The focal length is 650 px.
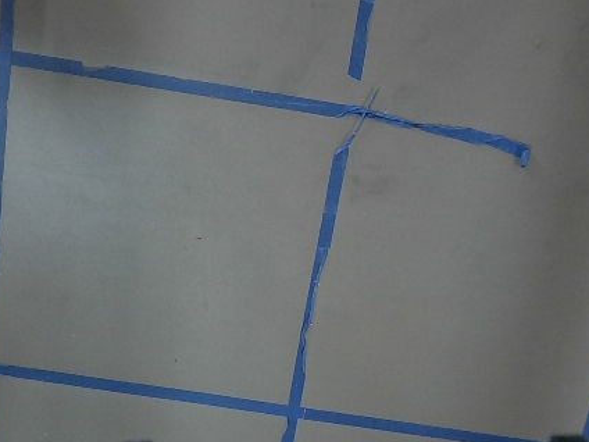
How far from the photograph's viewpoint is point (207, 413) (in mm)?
512

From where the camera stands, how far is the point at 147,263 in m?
0.48

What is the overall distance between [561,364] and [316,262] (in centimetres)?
21.0

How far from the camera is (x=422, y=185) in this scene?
470 millimetres

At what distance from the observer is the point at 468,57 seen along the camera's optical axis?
0.45 metres

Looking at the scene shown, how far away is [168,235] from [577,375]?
0.34 m

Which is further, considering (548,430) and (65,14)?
(548,430)

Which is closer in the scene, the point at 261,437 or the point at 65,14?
the point at 65,14

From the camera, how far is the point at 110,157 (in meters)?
0.47

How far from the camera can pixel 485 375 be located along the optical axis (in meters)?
0.50

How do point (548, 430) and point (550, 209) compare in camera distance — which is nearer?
point (550, 209)

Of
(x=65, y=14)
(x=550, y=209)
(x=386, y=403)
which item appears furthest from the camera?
(x=386, y=403)

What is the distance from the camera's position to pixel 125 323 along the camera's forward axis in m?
0.49

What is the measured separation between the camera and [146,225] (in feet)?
1.56

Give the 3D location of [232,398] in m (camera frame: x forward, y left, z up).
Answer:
(0.509, 0.049, -0.140)

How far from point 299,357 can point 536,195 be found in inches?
8.51

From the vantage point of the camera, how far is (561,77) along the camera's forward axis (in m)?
0.45

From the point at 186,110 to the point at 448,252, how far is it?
0.22 m

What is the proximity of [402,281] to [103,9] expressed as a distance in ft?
0.95

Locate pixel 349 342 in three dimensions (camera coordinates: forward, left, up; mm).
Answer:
(497, -42, -94)

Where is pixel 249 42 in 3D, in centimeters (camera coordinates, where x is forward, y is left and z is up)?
(44.7, 3.1, 12.4)

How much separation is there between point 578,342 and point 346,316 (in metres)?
0.18

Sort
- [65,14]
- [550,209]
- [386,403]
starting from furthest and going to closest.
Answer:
1. [386,403]
2. [550,209]
3. [65,14]
